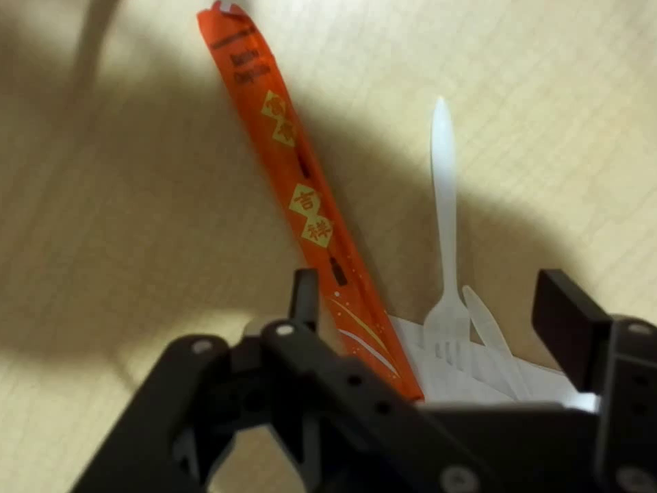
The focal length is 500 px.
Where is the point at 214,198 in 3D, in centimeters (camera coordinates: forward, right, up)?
(24.6, -5.5, 2.3)

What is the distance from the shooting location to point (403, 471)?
0.234ft

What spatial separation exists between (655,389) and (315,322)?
0.07 meters

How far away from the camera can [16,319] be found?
0.26 m

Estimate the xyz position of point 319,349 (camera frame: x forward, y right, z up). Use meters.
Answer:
(0.113, -0.002, -0.023)

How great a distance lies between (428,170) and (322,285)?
7.7cm

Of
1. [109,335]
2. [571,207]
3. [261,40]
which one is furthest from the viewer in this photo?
[109,335]

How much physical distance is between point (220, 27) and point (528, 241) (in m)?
0.18

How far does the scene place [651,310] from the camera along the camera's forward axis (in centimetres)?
26.4

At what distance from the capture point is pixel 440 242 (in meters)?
0.25

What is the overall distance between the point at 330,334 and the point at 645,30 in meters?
0.21

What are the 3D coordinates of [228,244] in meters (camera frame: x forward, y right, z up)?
(0.253, -0.050, 0.001)

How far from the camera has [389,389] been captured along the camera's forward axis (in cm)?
9.2

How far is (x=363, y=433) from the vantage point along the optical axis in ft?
0.27

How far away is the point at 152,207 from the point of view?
0.811 feet

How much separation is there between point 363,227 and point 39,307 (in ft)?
0.56

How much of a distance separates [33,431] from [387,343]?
0.670 ft

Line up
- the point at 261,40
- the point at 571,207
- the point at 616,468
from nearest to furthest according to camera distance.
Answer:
the point at 616,468
the point at 261,40
the point at 571,207

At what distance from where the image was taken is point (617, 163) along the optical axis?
0.787 feet

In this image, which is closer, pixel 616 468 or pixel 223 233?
pixel 616 468

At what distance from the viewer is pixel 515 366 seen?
0.28 meters

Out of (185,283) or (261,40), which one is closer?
(261,40)
